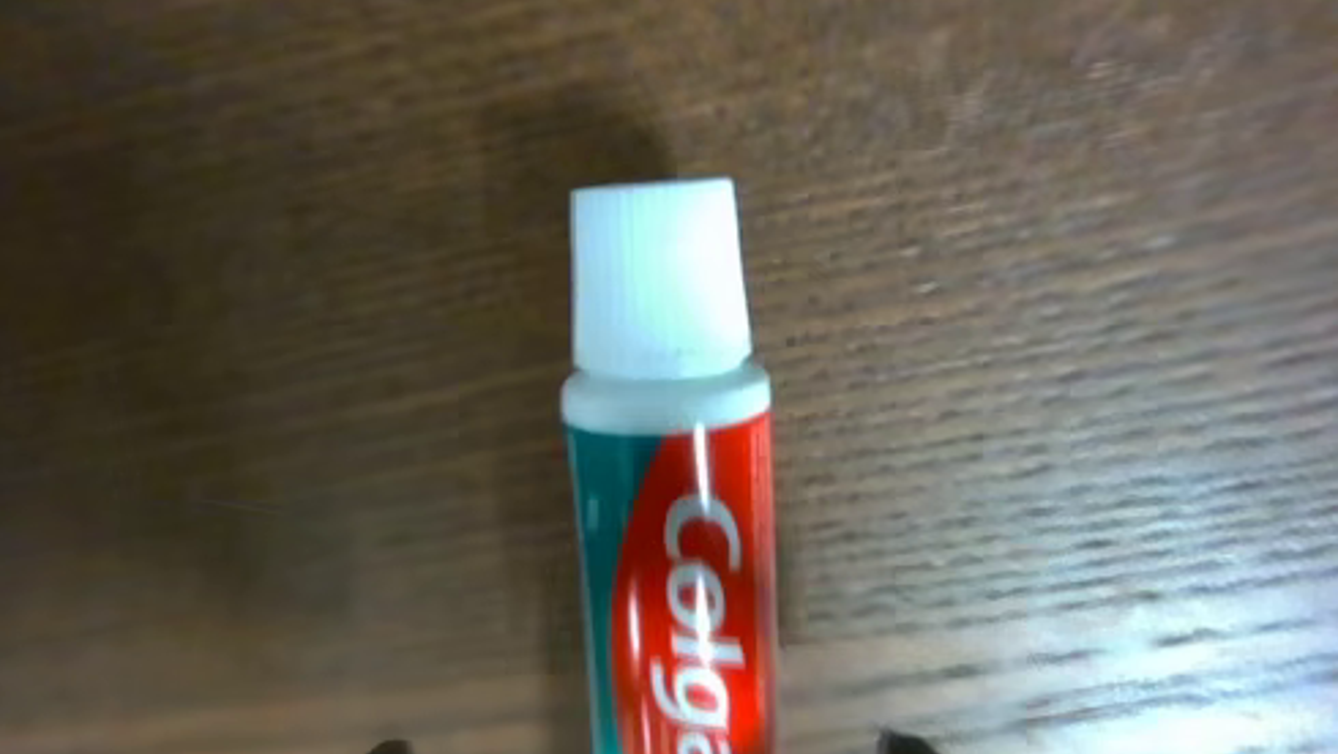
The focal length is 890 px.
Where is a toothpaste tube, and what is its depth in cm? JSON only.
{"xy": [667, 397], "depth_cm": 8.9}
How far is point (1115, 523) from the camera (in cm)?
11.0
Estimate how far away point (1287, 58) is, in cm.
9.5
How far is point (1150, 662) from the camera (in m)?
0.115
